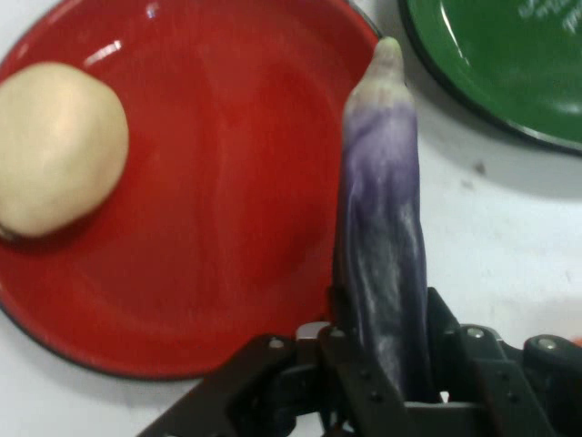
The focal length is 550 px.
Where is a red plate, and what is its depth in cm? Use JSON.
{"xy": [205, 255], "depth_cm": 30.5}
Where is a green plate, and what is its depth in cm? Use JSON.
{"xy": [506, 55], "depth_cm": 31.4}
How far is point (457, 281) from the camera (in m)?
0.29
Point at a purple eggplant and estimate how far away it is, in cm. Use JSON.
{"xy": [380, 264], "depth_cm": 16.4}
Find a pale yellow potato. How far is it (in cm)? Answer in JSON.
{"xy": [64, 123], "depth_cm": 28.5}
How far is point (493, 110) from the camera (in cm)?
27.9
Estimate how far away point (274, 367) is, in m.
0.12
